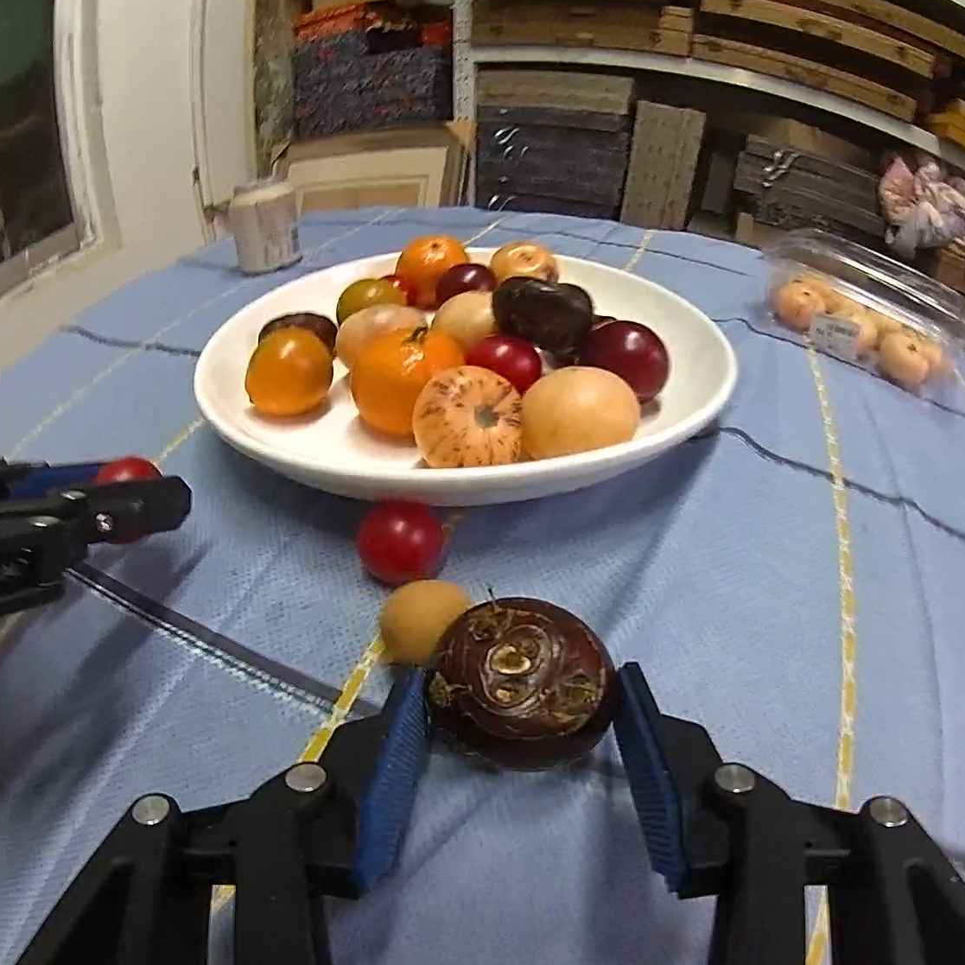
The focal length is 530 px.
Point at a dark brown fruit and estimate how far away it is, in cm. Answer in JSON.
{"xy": [518, 685], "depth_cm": 10.9}
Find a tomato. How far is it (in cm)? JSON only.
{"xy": [398, 536], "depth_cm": 15.8}
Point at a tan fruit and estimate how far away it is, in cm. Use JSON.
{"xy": [418, 611], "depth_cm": 13.4}
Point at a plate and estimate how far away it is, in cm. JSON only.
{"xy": [365, 474], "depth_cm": 14.8}
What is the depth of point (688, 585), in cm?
17.3
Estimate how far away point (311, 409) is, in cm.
22.3
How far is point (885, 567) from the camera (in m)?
0.181
